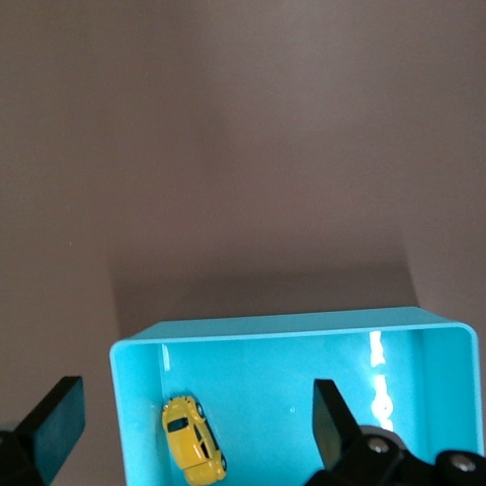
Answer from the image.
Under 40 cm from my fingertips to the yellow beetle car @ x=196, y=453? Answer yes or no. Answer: yes
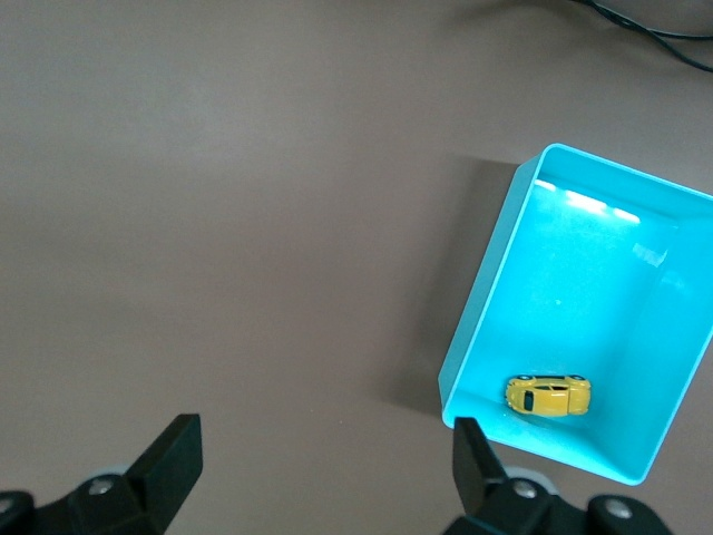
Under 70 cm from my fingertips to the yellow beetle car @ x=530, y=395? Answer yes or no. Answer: yes
